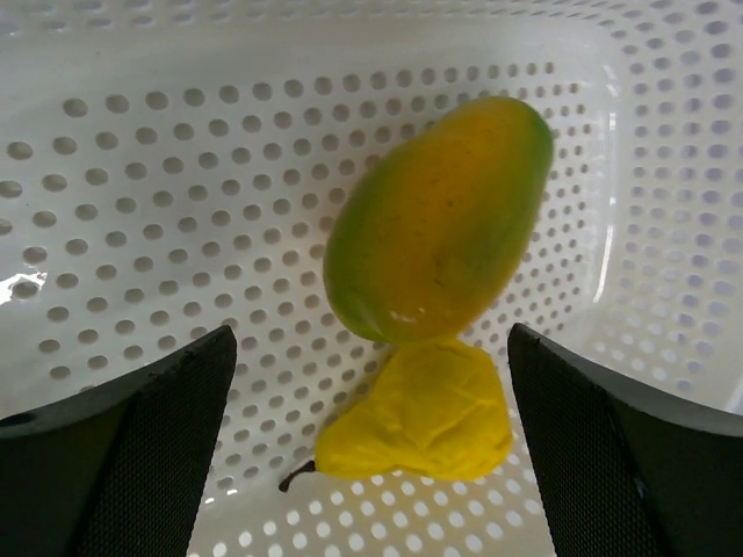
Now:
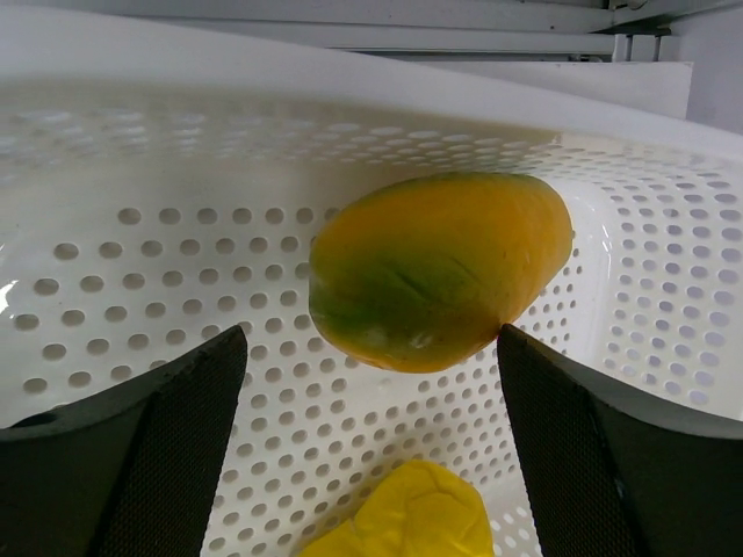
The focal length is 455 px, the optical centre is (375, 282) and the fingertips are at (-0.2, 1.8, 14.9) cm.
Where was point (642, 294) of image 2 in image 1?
[659, 155]
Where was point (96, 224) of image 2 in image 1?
[56, 123]
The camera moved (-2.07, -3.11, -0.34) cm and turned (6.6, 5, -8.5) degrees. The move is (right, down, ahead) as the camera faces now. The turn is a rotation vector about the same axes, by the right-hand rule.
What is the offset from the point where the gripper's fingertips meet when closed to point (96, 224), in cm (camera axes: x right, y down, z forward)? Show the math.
In image 1: (56, 123)
Lens distortion: small
With the camera's turn undone = (56, 123) rotated by (-6.6, -5, 8.5) degrees = (32, 123)
Shift in y = 123 - 224 = -101 px
Pixels from centre = 123 - 282 = -159 px
Depth = (focal length * move down - pixels from centre * move ahead) / shift = (455 * (-3.11) - (-159) * (-0.34)) / (-101) = (-1415.05 - 54.06) / (-101) = -1469.11 / (-101) = 14.5 cm
Right of the camera = (x - centre x) * depth / focal length = (96 - 375) * 14.5 / 455 = -8.9 cm
Down from the camera = (y - centre y) * depth / focal length = (224 - 282) * 14.5 / 455 = -1.8 cm
From the fingertips = (right, down, depth) - fingertips = (-8.9, -1.8, 14.5) - (-0.2, 1.8, 14.9) = (-8.7, -3.6, -0.4) cm
Between the fingers? no
